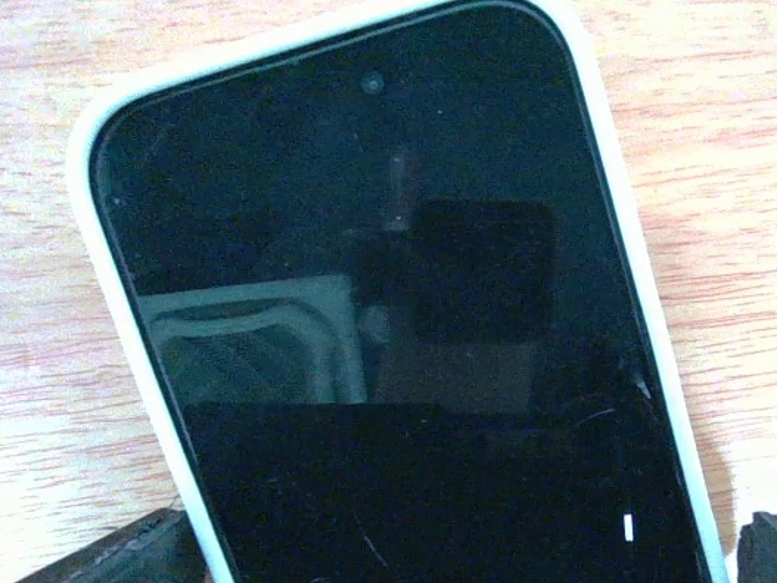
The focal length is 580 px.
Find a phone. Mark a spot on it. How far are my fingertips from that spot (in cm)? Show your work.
Where the fingertips would meet: pixel (471, 547), depth ≈ 9.5 cm
Phone: pixel (361, 228), depth ≈ 8.1 cm
Forward = object depth − fingertip depth = 8.1 − 9.5 = -1.4 cm
Right of the fingertips ≈ -1.5 cm
Down from the fingertips ≈ -5.0 cm
Total distance = √(forward² + right² + down²) = √((-1.4)² + (-1.5)² + (-5.0)²) = 5.4 cm
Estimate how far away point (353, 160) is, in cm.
8.0
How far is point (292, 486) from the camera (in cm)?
8.5
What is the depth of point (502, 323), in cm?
8.3
